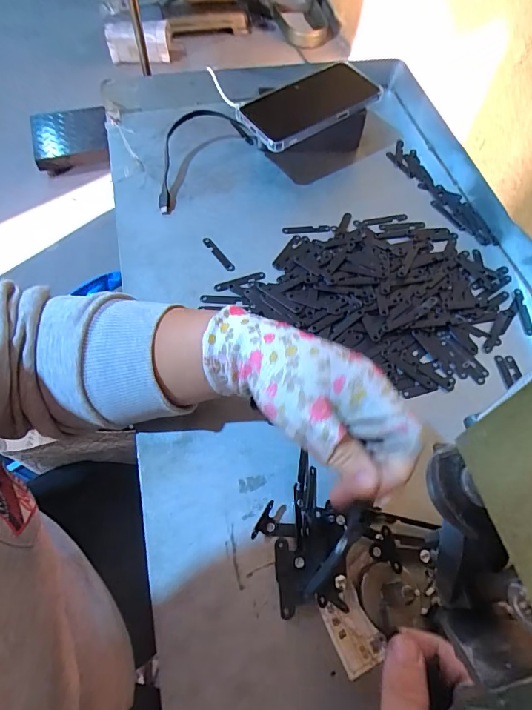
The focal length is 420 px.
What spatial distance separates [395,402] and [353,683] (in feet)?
0.592

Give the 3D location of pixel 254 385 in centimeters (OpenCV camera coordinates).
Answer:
(-0.7, 1.9, 25.9)

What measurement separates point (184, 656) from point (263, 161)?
50.0 centimetres

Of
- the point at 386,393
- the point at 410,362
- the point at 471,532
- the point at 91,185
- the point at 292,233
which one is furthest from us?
the point at 91,185

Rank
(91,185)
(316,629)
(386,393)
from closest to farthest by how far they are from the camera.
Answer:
(386,393)
(316,629)
(91,185)

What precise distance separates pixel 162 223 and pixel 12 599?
0.354m

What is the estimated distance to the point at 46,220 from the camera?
1.648 metres

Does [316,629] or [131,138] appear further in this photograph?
[131,138]

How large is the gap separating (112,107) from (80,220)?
4.052ft

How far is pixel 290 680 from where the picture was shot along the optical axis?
0.261 m

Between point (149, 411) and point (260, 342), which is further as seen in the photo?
point (149, 411)

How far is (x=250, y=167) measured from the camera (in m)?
0.506

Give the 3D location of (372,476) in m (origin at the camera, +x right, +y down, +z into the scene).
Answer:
(0.061, 0.069, 0.242)

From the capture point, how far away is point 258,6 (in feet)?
6.851

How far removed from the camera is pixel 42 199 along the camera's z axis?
161.2 centimetres

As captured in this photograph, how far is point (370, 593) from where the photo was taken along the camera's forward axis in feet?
0.916

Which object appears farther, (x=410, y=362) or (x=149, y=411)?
(x=410, y=362)

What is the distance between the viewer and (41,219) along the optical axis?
164.5 centimetres

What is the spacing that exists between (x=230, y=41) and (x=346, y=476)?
2.628 metres

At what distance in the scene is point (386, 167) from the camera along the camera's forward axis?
517mm

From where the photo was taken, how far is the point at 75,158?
1.624m

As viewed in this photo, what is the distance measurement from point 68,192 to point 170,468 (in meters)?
1.578

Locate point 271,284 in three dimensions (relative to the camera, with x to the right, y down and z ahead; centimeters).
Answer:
(0.5, -6.9, 41.7)
